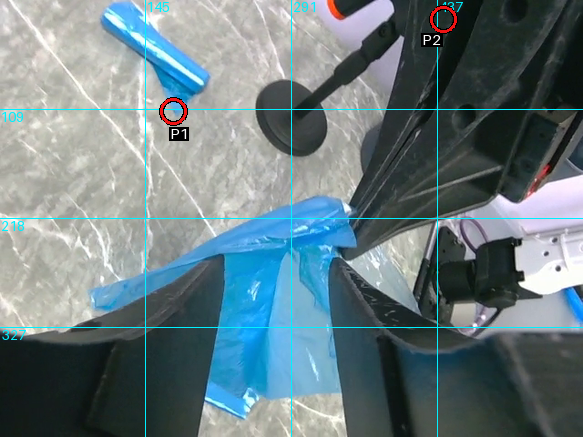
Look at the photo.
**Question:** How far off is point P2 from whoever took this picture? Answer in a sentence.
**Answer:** The depth at point P2 is 4.6 inches.

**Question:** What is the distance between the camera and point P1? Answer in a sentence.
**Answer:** The camera sees point P1 at a depth of 15.9 inches.

